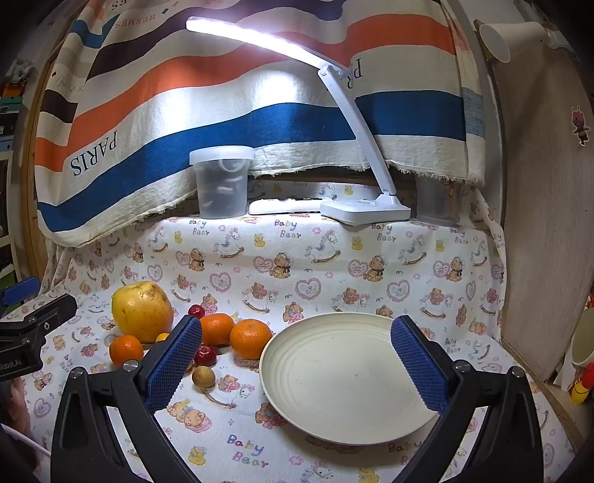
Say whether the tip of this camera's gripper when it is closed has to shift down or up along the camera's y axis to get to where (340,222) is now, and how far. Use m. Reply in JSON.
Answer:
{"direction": "up", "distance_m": 0.075}

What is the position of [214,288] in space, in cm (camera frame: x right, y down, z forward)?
(-12.8, 5.9, 33.5)

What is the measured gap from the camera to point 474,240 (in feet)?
0.937

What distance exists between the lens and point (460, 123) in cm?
20.0

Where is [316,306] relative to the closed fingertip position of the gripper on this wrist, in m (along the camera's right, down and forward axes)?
(0.028, 0.044, 0.193)

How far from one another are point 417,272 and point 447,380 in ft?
0.906

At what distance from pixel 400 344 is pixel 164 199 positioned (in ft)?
1.173

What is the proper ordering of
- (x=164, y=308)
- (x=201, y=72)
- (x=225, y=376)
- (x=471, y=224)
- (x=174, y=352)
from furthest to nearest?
(x=471, y=224)
(x=201, y=72)
(x=164, y=308)
(x=225, y=376)
(x=174, y=352)

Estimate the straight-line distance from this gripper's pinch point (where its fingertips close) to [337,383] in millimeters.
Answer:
128

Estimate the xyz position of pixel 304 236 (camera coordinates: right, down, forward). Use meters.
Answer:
(0.010, -0.019, 0.306)

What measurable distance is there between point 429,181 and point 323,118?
0.205 meters

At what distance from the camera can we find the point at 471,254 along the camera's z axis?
28.4cm

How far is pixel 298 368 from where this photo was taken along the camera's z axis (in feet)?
0.738

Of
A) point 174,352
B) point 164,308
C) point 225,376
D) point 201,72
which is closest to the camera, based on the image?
point 174,352

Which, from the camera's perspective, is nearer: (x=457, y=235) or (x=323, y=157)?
(x=457, y=235)

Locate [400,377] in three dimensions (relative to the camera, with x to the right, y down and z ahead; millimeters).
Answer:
(111, 136, 200)

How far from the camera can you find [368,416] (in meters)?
0.158

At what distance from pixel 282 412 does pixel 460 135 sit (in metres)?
0.354

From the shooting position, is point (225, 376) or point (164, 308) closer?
point (225, 376)

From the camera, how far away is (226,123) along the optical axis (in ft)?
1.142

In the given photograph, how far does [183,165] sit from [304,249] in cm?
23.7

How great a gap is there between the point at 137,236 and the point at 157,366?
0.357 m

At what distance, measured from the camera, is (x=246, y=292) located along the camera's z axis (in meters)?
0.331

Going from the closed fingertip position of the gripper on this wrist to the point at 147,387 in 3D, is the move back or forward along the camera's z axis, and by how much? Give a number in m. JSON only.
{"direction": "back", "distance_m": 0.075}

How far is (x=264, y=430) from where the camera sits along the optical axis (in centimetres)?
15.0

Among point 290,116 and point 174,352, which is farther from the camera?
point 290,116

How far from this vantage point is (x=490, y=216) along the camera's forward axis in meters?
0.268
